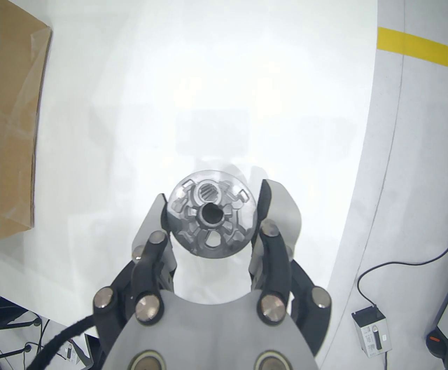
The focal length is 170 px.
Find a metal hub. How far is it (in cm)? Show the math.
Location: (211, 224)
Opposite edges: (167, 214), (256, 214)
Size in the image = 256 - 167 = 89 px
Actual size ≈ 5.3 cm
Depth = focal length * actual size / size in the image = 170 * 5.3 / 89 = 10.1 cm
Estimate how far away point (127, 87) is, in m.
0.156
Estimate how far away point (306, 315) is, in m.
0.064
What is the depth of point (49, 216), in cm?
19.4
